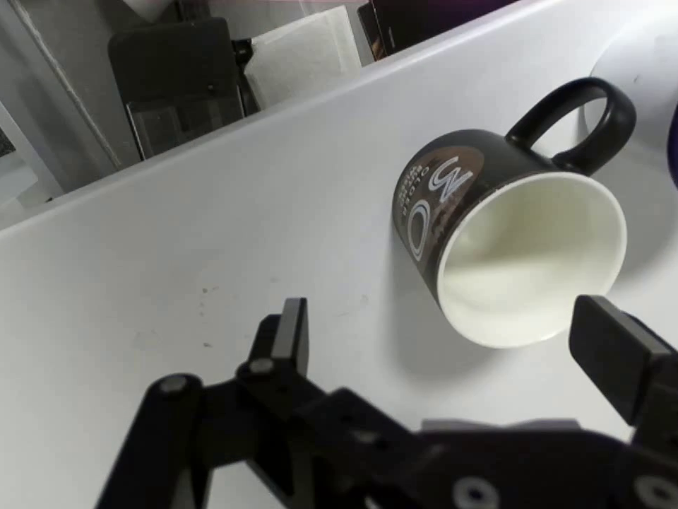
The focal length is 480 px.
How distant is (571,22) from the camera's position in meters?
0.26

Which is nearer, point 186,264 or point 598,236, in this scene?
point 598,236

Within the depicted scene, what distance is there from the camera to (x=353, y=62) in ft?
1.38

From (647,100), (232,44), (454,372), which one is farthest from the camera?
(232,44)

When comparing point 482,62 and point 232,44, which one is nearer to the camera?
point 482,62

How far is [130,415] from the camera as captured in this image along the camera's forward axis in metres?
0.34

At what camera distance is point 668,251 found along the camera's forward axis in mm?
338

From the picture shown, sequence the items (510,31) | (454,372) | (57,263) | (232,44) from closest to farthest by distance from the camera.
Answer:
1. (510,31)
2. (57,263)
3. (454,372)
4. (232,44)

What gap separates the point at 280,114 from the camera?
0.861ft

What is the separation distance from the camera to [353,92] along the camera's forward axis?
0.26m

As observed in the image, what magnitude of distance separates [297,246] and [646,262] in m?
0.25

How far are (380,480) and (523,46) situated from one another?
256 mm

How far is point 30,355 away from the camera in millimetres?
306

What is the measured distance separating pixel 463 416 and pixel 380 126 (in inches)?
9.42

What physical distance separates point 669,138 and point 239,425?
21.7cm

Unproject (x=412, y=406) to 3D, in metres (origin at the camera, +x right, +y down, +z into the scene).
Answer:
(0.056, 0.116, 0.368)

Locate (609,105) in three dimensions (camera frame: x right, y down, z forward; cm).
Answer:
(11.7, -6.4, 20.9)

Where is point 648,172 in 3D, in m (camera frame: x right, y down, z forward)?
(0.197, -0.053, 0.307)

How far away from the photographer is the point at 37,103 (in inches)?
15.45

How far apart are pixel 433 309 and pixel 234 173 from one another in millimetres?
159

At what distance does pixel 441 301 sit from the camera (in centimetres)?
21.8

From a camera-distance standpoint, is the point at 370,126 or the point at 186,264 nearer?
the point at 370,126

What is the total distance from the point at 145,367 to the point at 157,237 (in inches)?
3.77
